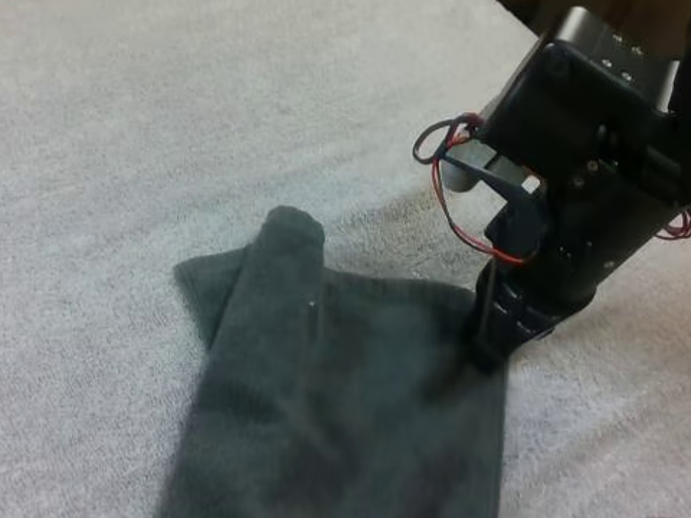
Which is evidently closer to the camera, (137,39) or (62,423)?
(62,423)

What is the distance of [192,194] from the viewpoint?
1.777 ft

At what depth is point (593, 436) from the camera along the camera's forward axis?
0.498 metres

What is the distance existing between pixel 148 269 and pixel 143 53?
18.4 centimetres

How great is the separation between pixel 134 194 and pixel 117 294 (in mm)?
73

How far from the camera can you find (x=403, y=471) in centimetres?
45.9

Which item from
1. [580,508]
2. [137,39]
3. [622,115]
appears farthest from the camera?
[137,39]

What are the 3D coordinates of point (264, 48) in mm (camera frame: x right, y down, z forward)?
(-59, -153, 642)

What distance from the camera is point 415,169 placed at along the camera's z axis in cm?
60.3

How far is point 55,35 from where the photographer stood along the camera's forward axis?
0.598 metres

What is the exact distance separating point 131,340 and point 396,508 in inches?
6.46

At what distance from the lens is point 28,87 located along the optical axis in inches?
22.18

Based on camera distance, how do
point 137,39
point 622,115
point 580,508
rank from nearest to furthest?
1. point 622,115
2. point 580,508
3. point 137,39

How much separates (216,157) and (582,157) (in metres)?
0.266

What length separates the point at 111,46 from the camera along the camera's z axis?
0.605 metres

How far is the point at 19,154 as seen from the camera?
0.528 meters

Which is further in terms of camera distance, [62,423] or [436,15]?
[436,15]

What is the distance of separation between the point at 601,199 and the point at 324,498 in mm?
199

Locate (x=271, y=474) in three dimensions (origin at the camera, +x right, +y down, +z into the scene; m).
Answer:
(-0.037, 0.107, 0.439)

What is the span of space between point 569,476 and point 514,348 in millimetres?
75

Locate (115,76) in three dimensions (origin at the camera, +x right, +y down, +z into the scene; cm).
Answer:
(-15.1, -12.0, 58.8)

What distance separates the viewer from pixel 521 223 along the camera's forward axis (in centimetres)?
42.0
